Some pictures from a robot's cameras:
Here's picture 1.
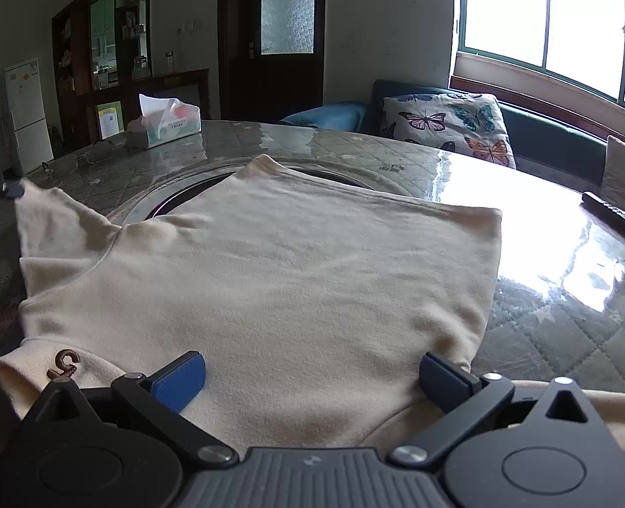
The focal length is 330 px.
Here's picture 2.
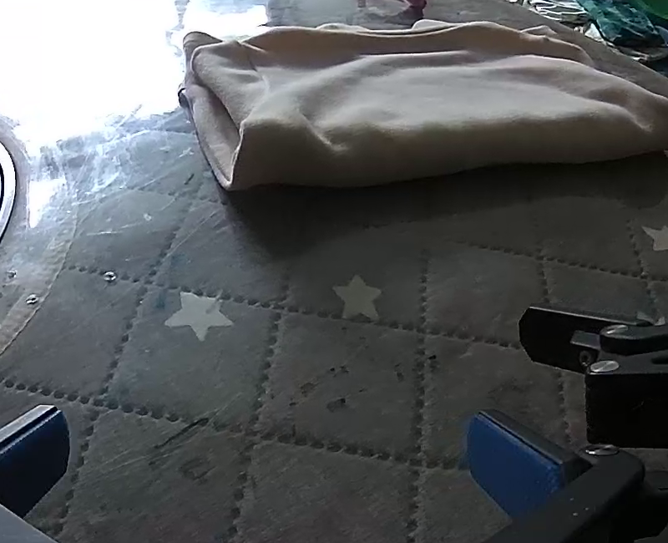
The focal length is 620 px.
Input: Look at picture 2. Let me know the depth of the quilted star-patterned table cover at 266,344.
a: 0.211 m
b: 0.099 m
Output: a
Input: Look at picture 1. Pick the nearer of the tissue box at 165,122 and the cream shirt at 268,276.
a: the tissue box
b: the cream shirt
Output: b
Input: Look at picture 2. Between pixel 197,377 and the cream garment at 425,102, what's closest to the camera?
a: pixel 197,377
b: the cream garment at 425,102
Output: a
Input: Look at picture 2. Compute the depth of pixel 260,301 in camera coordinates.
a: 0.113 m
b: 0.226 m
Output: b
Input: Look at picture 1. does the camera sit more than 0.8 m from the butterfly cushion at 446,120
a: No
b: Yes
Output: b
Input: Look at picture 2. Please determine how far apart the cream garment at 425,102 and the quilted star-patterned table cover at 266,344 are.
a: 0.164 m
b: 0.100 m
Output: a
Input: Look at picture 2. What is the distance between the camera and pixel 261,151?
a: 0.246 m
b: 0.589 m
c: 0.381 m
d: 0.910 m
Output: a
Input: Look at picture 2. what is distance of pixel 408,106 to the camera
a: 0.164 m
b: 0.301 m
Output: b
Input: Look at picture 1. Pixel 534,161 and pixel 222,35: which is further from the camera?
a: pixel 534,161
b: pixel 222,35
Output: b
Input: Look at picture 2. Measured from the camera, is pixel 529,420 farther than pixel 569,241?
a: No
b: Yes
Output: a
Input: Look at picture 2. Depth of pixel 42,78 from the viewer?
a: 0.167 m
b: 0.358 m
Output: b
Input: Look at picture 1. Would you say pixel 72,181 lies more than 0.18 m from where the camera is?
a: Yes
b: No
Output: a
